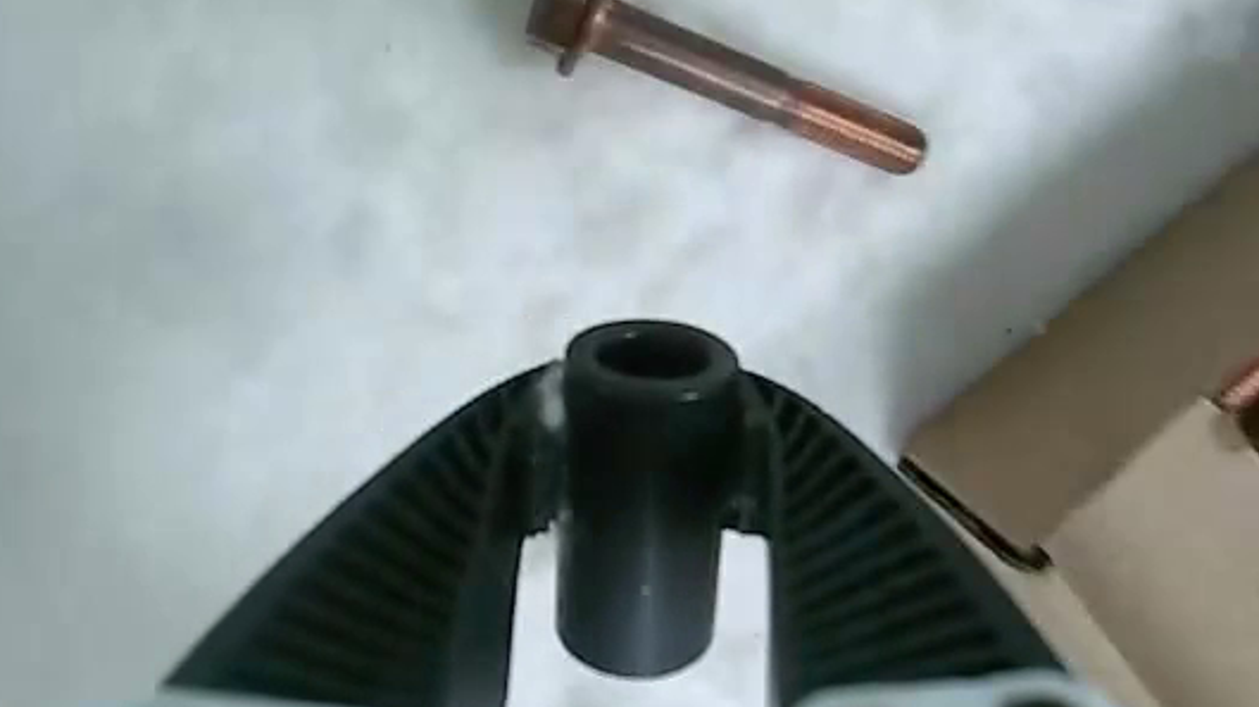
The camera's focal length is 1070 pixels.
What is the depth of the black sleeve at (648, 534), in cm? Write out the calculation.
Actual size ~ 4.3 cm
Edge pixels: (648, 322), (648, 677)
Size in pixels = 677 - 322 = 355 px
Depth = focal length * actual size / size in pixels = 1070 * 4.3 / 355 = 13.0 cm
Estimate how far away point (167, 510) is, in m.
0.184
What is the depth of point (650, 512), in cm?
12.3
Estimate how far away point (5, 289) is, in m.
0.174
